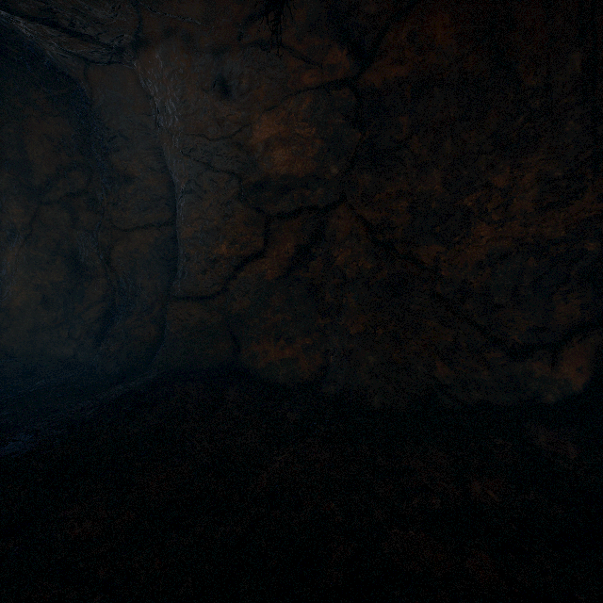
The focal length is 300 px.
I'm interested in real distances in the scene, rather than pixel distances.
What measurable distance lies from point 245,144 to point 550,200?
13.2 ft

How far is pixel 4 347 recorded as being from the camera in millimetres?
5430

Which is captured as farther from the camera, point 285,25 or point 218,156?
point 218,156

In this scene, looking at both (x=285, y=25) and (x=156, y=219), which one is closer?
(x=285, y=25)

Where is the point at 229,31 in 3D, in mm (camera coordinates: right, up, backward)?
(-889, 3328, -3717)

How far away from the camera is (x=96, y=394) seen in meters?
3.97

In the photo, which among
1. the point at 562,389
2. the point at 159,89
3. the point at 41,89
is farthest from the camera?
the point at 41,89

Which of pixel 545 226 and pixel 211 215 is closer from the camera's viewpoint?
pixel 545 226

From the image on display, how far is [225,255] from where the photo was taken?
15.0 feet

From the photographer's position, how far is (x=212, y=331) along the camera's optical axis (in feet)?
14.8

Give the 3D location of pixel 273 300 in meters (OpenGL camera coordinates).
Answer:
(-0.42, 0.02, -4.57)

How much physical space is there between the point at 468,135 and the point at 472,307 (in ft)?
6.77

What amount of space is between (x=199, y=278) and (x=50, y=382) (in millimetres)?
2585

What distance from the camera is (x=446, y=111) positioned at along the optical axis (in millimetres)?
3484

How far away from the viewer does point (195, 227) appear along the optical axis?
15.9 feet

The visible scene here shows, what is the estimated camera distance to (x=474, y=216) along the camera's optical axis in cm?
385

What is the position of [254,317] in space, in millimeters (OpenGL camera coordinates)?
(-722, -255, -4668)

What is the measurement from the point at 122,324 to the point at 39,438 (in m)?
2.69

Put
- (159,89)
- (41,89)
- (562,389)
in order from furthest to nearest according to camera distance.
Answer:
(41,89), (159,89), (562,389)

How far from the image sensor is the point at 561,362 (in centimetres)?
353

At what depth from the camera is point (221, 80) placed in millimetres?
4109

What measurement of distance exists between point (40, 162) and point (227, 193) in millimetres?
4018

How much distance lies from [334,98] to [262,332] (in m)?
3.34
